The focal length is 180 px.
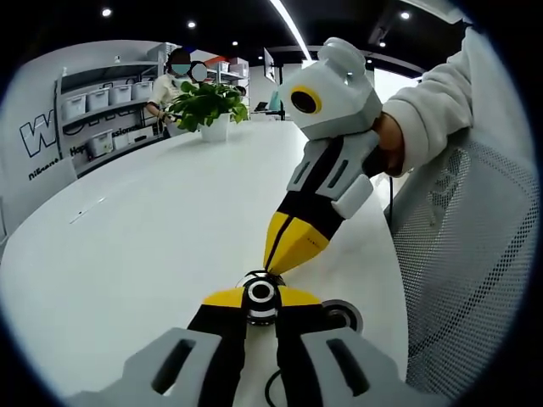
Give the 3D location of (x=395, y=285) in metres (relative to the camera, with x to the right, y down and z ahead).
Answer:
(0.127, 0.078, 0.132)

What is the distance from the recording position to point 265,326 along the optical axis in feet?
0.38

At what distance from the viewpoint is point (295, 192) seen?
14.9 cm

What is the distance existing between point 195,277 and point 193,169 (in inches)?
13.44

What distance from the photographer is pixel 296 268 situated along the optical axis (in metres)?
0.17

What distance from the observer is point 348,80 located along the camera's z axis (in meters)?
0.10

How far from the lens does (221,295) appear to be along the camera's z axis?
0.306ft

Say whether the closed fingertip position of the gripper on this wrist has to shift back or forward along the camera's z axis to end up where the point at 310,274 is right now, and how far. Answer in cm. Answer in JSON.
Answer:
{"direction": "forward", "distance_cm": 4.3}

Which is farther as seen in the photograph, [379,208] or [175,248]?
[379,208]

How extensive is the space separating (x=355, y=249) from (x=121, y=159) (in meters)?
1.05

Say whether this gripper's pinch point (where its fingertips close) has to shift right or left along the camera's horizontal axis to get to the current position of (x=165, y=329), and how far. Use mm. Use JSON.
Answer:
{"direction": "left", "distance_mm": 87}

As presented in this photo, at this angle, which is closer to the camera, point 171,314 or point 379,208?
point 171,314

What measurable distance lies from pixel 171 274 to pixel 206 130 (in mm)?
723

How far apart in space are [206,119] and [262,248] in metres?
0.69

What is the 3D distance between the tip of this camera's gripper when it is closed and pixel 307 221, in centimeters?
5.4

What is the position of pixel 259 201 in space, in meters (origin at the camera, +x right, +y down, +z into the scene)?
(-0.014, -0.009, 0.277)

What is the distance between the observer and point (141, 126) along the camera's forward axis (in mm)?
2118

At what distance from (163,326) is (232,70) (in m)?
4.74

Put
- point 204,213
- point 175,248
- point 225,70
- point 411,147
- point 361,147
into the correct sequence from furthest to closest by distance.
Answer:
point 225,70, point 204,213, point 175,248, point 411,147, point 361,147

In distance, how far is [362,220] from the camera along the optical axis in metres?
0.23

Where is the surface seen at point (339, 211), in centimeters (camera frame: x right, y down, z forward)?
(4.7, 0.3, 11.1)

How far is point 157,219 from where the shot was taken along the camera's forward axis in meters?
0.24

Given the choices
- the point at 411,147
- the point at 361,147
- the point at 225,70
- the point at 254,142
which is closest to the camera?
the point at 361,147

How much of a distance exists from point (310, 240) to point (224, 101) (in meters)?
0.74

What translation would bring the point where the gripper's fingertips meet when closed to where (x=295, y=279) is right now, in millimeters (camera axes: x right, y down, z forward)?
(22, 8, 39)

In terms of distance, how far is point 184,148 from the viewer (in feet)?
2.19
